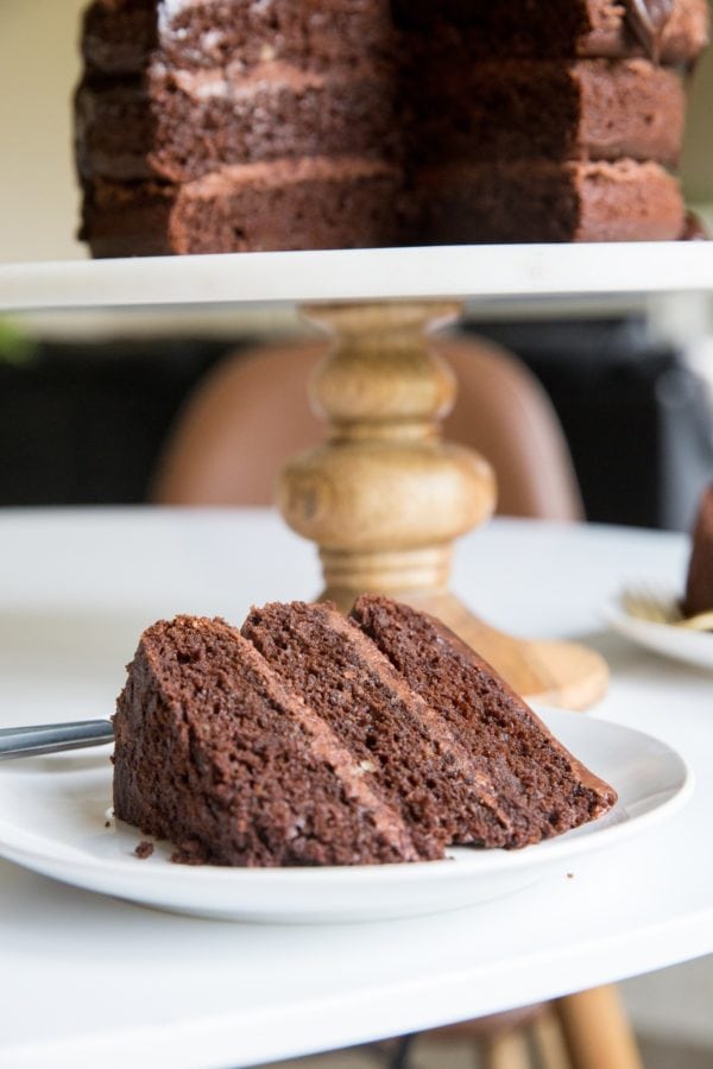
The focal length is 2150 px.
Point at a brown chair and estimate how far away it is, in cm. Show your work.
Location: (284, 423)
Edge pixels: (174, 430), (559, 430)
Size in the image = 559 − 174 = 385 px
Physical size ≈ 39.0 cm
Distance from the camera = focal length × physical size / size in the image = 2150 × 39.0 / 385 = 217.8 cm
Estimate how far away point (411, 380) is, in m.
1.207
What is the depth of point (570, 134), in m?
1.114
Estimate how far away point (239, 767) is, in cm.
85.1
